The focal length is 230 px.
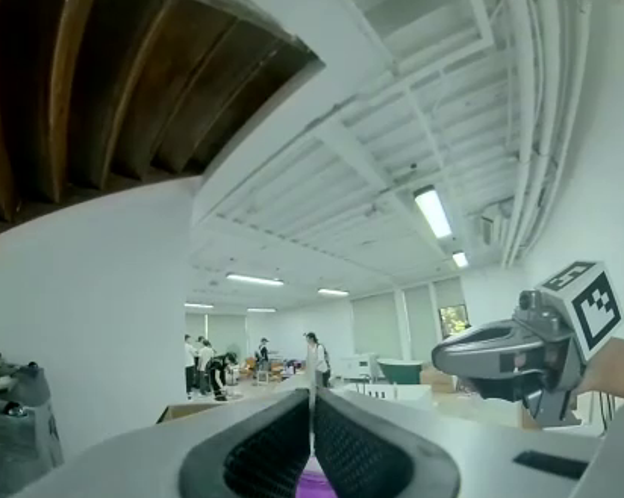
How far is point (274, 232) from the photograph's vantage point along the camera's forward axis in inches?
119.45

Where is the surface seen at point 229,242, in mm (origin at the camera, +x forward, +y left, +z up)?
(3075, 1144, 98)

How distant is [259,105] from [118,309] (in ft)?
4.870

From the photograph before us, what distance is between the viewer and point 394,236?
3365 millimetres

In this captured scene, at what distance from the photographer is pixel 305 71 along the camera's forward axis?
106.9 centimetres

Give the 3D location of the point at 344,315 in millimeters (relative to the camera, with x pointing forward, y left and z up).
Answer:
(5647, -844, -1696)

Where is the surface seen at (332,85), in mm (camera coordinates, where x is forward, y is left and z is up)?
(1047, -106, 830)

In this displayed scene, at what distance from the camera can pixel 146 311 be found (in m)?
1.183

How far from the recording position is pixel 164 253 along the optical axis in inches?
54.51

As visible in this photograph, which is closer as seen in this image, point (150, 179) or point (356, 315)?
point (150, 179)

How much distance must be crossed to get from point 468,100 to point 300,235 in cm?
238.2

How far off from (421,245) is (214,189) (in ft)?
10.897

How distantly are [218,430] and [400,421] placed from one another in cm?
6.1

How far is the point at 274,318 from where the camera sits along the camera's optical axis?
5693 mm

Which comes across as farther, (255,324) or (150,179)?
(255,324)

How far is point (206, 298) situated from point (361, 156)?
15.138 feet

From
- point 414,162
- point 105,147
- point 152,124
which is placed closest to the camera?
point 105,147

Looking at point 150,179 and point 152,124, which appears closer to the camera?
point 152,124

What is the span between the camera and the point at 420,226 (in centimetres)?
266.0

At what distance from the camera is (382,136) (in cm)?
169.7

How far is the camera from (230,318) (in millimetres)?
5379

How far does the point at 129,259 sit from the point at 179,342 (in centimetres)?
63.1

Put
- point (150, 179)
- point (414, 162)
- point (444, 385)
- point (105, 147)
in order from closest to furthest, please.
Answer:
point (105, 147) → point (150, 179) → point (414, 162) → point (444, 385)
